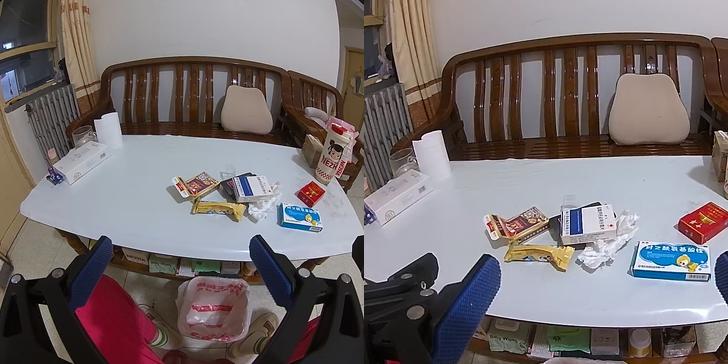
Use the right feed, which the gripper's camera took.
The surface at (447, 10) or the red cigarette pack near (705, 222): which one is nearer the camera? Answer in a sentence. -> That would be the red cigarette pack near (705, 222).
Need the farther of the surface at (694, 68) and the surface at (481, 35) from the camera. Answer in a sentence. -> The surface at (481, 35) is the farther one.
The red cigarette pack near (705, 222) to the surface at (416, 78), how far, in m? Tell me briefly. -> Straight line: 1.61 meters.
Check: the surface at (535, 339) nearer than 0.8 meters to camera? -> yes
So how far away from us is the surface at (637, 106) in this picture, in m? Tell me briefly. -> 1.26 meters or so.
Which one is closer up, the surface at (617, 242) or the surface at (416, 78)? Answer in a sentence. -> I'd say the surface at (617, 242).
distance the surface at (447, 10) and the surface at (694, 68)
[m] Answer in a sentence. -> They're about 1.65 meters apart.
